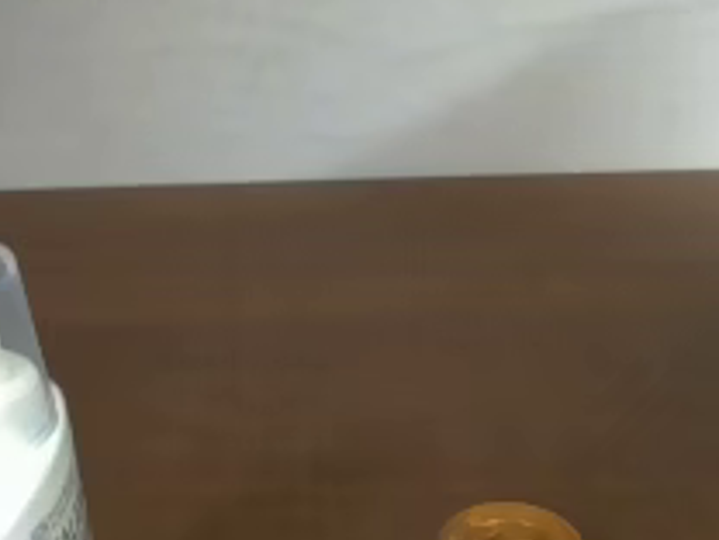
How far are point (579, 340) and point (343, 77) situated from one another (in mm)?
211

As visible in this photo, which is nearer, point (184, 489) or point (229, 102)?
point (184, 489)

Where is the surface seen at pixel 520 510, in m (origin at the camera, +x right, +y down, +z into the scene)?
(0.043, 0.064, 0.298)

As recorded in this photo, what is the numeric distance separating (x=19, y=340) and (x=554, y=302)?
303mm

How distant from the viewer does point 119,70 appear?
0.603 meters

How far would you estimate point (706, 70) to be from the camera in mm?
597

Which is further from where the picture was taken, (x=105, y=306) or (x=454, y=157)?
(x=454, y=157)

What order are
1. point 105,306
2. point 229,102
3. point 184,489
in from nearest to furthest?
point 184,489
point 105,306
point 229,102

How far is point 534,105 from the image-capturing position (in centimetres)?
60.8

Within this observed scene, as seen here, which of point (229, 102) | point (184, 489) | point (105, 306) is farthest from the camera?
point (229, 102)

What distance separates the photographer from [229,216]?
0.594 meters

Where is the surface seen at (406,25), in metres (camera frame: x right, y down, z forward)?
(0.024, -0.126, 0.588)

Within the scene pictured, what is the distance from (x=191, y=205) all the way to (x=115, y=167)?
5.5 cm

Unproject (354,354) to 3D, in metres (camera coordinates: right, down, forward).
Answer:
(-0.002, 0.036, 0.469)

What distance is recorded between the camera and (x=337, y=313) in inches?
19.68

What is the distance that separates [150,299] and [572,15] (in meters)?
0.260

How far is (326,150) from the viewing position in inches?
24.54

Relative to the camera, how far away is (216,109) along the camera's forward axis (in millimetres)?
612

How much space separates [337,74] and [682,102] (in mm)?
186

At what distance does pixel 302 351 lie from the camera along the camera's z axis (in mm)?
474

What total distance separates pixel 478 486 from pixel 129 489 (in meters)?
0.123

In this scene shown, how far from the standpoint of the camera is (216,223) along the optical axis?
1.922 ft
